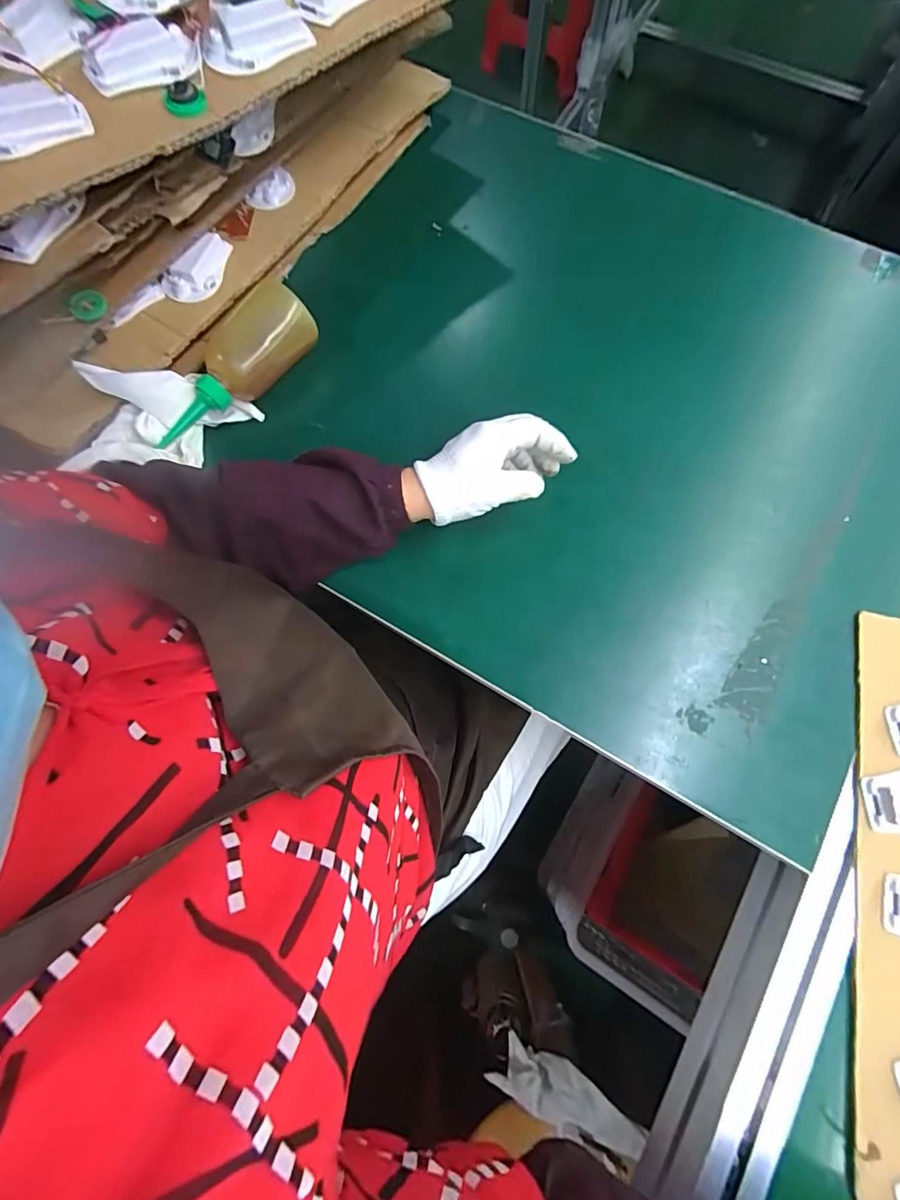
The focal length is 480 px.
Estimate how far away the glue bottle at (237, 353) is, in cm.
44.2
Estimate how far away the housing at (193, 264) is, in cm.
46.0
